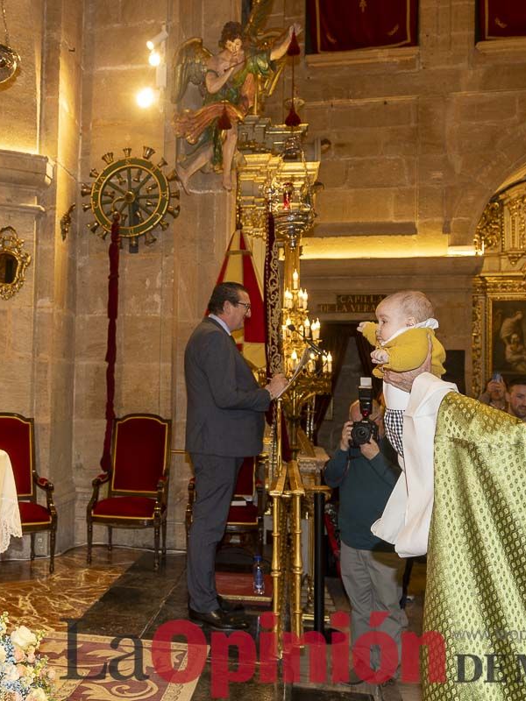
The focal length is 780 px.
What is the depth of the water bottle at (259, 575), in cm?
559.8
